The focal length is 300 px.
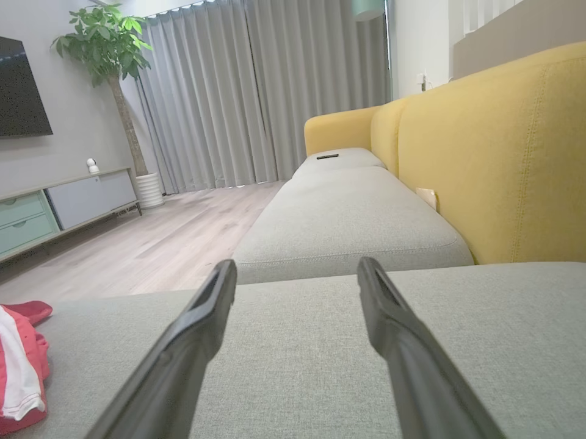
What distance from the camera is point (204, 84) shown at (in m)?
3.711

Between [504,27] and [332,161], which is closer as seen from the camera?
[504,27]

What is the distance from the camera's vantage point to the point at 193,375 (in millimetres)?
69

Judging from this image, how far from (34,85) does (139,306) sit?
2.891 meters

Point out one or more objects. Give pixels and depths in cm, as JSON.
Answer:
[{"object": "yellow-backed sofa", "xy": [531, 153], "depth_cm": 49.4}, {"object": "low drawer cabinet", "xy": [17, 223], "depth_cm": 187.9}]

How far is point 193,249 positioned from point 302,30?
286.5 centimetres

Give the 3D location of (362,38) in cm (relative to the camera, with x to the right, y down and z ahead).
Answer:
(75.2, -196.8, 339.8)

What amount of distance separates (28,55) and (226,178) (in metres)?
2.178

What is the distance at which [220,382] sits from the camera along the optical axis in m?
0.275

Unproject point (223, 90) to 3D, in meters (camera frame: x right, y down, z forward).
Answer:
(-0.827, -1.534, 3.707)

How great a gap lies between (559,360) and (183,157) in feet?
13.778

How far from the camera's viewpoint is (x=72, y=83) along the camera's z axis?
9.315 feet

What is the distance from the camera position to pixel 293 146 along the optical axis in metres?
3.816

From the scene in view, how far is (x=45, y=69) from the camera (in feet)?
8.473

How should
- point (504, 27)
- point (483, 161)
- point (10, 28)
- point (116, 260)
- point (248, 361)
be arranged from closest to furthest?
point (248, 361)
point (483, 161)
point (504, 27)
point (116, 260)
point (10, 28)

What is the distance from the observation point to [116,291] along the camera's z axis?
142.0cm

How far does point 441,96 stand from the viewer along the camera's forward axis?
93.8 centimetres
